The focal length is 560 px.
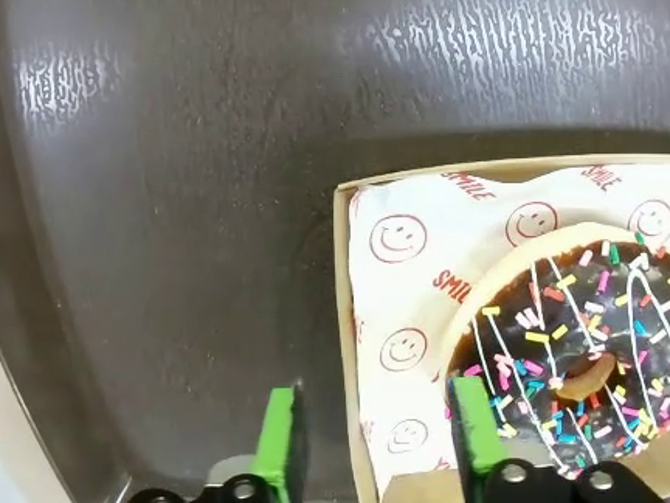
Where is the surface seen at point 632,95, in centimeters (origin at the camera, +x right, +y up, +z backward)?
(9.6, 5.1, -16.0)

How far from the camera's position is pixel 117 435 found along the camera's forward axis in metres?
0.238

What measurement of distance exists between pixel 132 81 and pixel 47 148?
0.143ft

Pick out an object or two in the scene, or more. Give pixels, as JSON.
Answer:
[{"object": "box wall", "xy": [349, 328]}]

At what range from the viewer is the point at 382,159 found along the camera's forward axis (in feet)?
0.580

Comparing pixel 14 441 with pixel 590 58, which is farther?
pixel 14 441

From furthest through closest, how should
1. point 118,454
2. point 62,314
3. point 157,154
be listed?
point 118,454, point 62,314, point 157,154

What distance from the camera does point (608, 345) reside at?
0.154 m

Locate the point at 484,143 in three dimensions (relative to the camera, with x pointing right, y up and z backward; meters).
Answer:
(0.047, 0.034, -0.172)

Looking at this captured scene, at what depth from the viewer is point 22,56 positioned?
0.560 ft

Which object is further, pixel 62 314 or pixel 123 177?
pixel 62 314

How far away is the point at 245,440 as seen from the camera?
231mm

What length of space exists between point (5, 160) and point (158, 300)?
80 mm

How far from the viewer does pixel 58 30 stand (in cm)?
16.7

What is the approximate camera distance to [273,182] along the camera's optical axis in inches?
7.21

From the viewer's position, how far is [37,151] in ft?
0.606

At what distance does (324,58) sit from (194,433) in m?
0.165

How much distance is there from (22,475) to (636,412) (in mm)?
301
